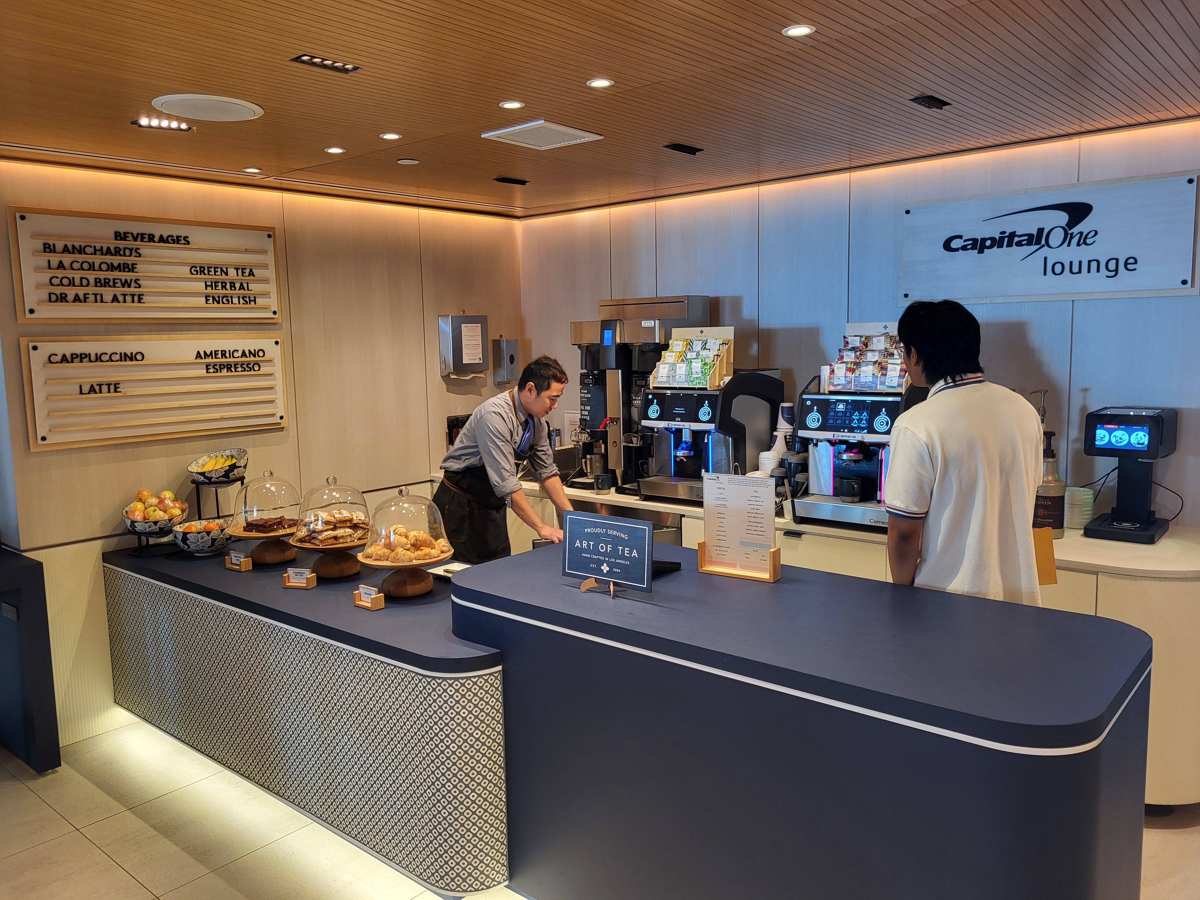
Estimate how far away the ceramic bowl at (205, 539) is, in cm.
359.7
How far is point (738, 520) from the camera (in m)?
2.484
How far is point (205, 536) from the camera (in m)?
3.541
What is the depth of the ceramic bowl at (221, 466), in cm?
368.0
